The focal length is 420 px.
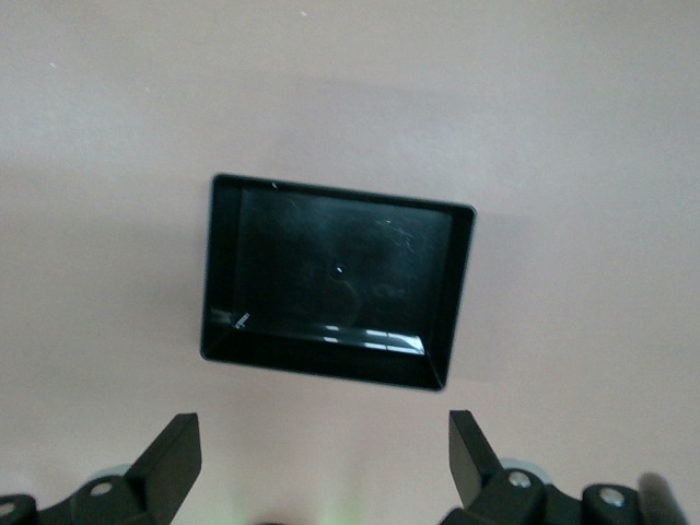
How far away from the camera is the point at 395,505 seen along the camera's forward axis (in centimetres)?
68.4

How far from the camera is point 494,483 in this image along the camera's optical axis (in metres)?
0.10

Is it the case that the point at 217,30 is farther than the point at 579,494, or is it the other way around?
the point at 579,494

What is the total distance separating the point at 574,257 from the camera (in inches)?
23.50

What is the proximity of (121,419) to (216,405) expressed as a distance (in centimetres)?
16.3

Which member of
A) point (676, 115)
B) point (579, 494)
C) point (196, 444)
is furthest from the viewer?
point (579, 494)

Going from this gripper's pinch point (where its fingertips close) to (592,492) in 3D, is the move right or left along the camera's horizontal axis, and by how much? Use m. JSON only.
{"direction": "right", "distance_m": 0.067}

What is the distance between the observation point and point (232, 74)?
0.58 metres

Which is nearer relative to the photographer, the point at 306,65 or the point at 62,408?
the point at 306,65

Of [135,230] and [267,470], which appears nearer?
[135,230]

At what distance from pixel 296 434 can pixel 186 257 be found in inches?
12.88

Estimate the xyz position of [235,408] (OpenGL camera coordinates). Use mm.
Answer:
(-187, -230, -672)

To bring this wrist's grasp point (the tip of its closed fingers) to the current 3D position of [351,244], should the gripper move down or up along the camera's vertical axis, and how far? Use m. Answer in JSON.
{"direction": "up", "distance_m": 0.088}

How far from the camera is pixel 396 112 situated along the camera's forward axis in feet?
1.89

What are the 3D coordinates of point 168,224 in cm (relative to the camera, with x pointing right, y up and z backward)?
(-27.3, 5.9, -62.6)

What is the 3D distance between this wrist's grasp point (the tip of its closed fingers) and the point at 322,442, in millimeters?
558

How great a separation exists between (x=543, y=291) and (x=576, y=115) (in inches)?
9.64

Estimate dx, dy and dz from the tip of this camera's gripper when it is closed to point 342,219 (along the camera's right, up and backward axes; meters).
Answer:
(-0.003, 0.124, -0.444)

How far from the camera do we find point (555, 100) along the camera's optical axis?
22.12 inches

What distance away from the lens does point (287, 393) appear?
0.66 m

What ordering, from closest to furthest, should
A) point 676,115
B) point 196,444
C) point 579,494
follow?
point 196,444 < point 676,115 < point 579,494

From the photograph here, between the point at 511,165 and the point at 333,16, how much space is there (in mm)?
313

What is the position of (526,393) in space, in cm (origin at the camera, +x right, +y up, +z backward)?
(26.3, -19.5, -63.7)

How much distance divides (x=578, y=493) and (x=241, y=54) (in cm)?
82.8

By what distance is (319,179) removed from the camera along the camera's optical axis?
601 millimetres

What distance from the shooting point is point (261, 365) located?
556mm

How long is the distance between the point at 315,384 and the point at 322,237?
230 millimetres
